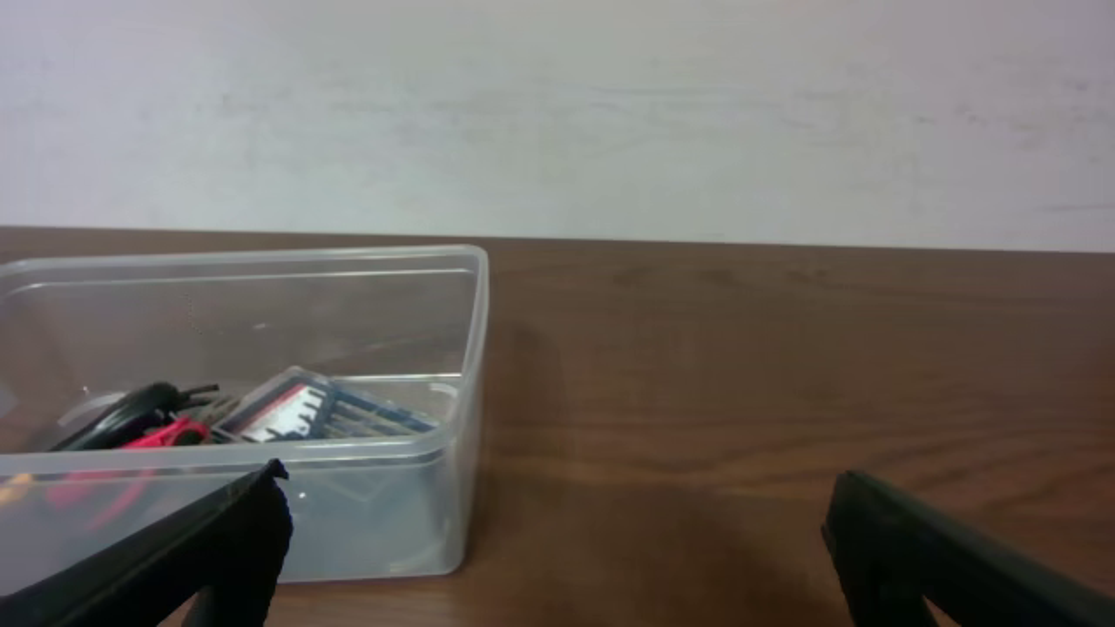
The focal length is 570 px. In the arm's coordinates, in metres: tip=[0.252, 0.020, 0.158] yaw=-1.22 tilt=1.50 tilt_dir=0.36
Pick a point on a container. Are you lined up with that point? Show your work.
Container: at (366, 314)
Spot straight below the gripper: below the image
Offset right in the image: about -0.135 m
Offset up in the image: about 0.271 m
Image right, in the arm's axes = (cos(yaw), sin(yaw)) = (cos(-1.22), sin(-1.22)) = (0.344, -0.939)
Image up, in the arm's axes = (-sin(yaw), cos(yaw)) = (0.939, 0.344)
Move = offset right * image right + offset up * image up = -0.135 * (0.344, -0.939) + 0.271 * (0.939, 0.344) = (0.208, 0.220) m
New position = tip + move = (0.252, 0.020) + (0.208, 0.220) = (0.460, 0.240) m
Distance to move = sqrt(0.208^2 + 0.220^2) = 0.303 m
Lined up (within 0.02 m)? 0.303 >= 0.02, so no
